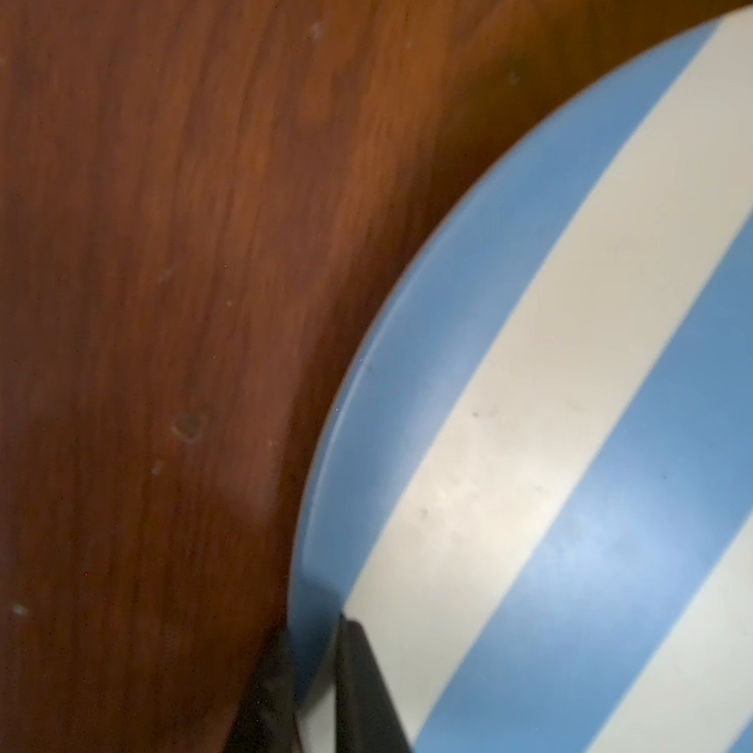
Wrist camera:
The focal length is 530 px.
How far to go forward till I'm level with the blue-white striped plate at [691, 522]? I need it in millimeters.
About 15 millimeters.
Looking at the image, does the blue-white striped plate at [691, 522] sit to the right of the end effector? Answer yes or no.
Yes.
